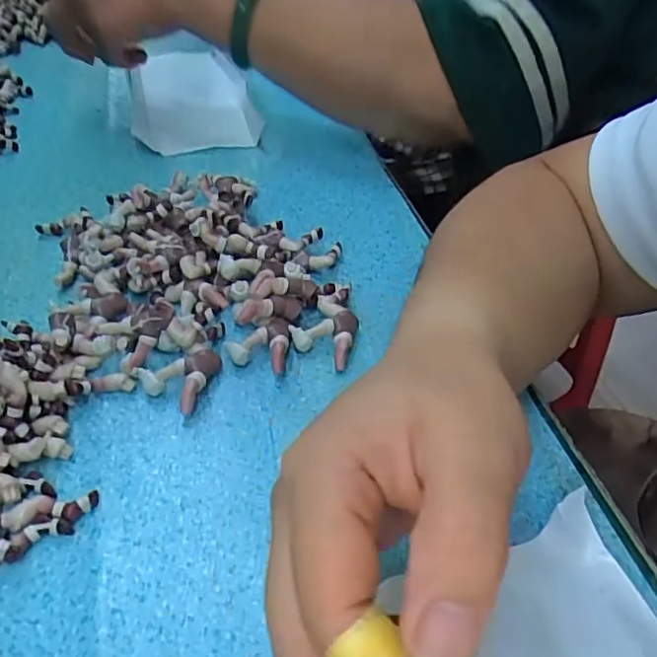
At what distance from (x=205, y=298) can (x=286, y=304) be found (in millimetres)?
43

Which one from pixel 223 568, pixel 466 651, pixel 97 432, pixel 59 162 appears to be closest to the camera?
pixel 466 651

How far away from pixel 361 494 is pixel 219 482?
122 mm

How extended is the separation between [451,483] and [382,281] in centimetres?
22.5

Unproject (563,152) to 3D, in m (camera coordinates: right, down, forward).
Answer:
(0.137, -0.103, 0.339)

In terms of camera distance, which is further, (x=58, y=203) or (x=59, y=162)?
(x=59, y=162)

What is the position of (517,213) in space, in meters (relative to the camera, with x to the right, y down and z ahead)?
(0.099, -0.060, 0.304)

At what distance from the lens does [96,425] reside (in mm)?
270

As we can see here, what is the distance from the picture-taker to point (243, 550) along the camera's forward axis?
0.762ft

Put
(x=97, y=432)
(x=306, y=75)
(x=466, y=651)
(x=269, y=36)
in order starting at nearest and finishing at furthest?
1. (x=466, y=651)
2. (x=97, y=432)
3. (x=269, y=36)
4. (x=306, y=75)

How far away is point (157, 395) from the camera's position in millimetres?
281

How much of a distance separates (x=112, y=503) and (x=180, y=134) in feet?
1.140

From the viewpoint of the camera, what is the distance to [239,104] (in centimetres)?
50.4

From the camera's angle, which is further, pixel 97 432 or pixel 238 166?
pixel 238 166

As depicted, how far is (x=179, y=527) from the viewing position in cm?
23.7

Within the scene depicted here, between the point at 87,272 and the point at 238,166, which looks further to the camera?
the point at 238,166

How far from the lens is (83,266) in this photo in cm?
33.6

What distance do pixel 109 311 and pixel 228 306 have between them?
0.205 feet

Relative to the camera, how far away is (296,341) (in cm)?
30.3

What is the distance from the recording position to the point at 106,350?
286mm

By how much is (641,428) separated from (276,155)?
385 mm

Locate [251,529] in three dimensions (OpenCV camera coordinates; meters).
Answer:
(-0.032, 0.083, 0.239)

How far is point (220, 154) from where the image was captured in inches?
17.84
